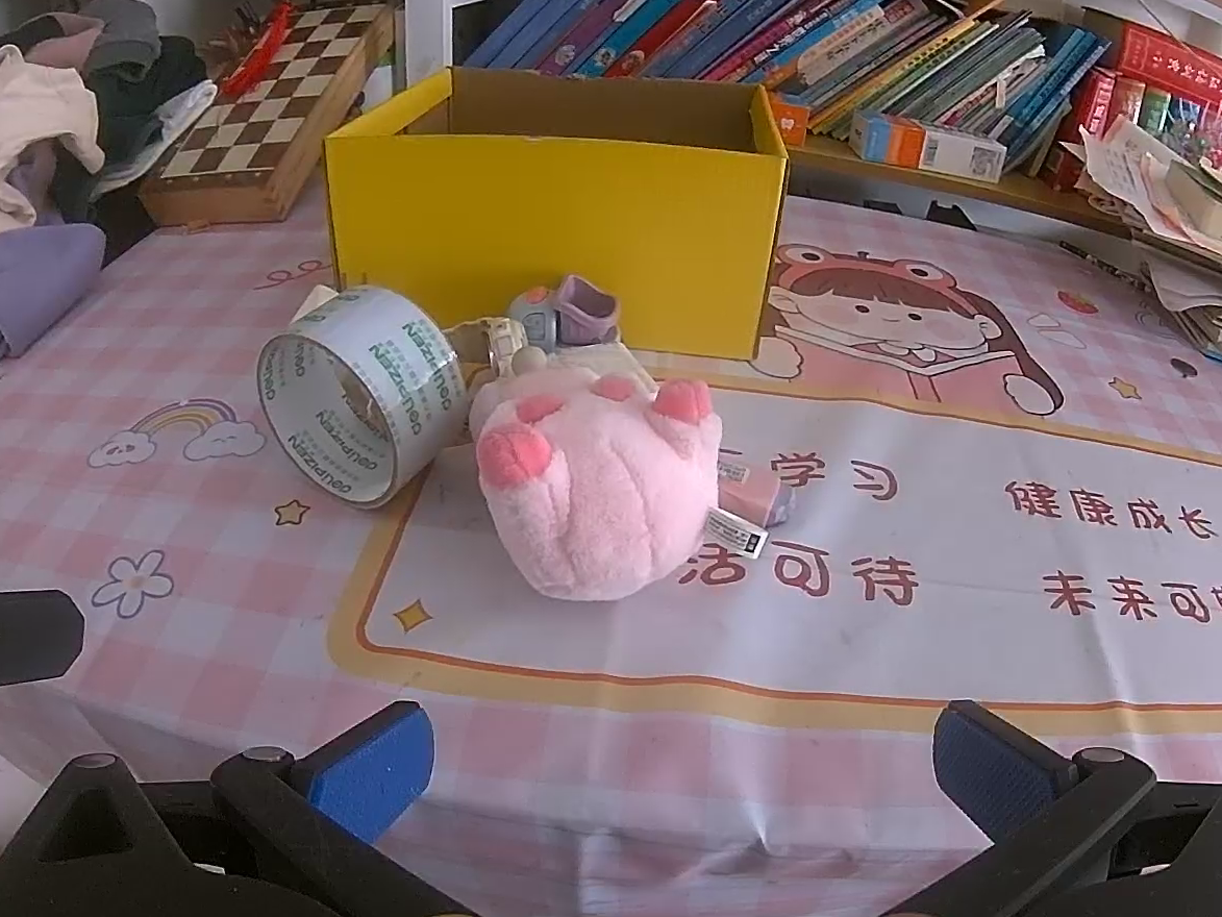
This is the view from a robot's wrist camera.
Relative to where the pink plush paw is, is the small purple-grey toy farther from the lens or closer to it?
farther
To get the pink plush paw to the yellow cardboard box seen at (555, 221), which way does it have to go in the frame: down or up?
up
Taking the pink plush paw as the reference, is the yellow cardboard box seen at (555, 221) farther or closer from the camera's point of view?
farther
